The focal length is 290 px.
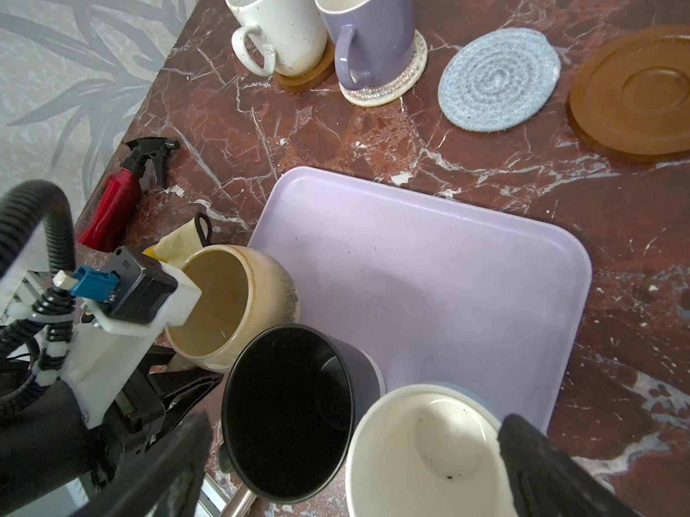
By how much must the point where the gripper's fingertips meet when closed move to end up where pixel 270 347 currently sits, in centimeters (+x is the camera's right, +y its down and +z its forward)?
(-5.1, 0.5, 10.3)

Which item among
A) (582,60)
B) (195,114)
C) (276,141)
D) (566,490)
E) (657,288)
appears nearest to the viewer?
(566,490)

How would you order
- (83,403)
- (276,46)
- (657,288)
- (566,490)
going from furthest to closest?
(276,46) > (657,288) > (83,403) > (566,490)

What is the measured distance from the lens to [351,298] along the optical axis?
0.921 ft

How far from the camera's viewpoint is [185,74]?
0.523 meters

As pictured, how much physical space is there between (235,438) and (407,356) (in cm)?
13.9

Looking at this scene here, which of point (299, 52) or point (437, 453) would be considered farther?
point (299, 52)

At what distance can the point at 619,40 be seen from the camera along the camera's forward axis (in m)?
0.241

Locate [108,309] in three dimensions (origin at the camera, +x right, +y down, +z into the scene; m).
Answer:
(-0.130, 0.026, 0.163)

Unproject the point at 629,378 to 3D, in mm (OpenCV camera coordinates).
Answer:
(189, 75, 189)

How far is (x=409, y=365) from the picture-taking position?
9.56 inches

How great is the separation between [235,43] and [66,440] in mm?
345

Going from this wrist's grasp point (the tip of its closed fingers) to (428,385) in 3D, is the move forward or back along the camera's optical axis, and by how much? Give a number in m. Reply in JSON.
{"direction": "forward", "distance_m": 0.044}

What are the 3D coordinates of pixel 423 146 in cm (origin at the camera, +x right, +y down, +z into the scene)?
(8.0, -10.7, 29.8)

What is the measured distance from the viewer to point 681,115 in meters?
0.211

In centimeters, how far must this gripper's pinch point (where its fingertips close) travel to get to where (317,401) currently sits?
17.7

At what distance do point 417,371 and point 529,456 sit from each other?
16.7cm

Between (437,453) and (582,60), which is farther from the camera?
(582,60)

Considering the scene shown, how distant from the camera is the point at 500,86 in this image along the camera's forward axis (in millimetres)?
275

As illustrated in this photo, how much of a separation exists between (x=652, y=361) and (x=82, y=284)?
34.1cm

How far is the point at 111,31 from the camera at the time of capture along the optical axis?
1.771 ft

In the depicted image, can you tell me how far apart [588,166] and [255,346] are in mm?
287

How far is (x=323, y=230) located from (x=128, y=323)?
0.187 metres

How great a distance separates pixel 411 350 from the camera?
24.6 cm

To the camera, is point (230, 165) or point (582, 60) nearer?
point (582, 60)

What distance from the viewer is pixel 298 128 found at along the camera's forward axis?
376 millimetres

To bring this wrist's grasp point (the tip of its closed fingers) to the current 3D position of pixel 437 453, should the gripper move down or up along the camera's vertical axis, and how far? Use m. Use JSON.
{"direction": "down", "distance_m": 0.083}
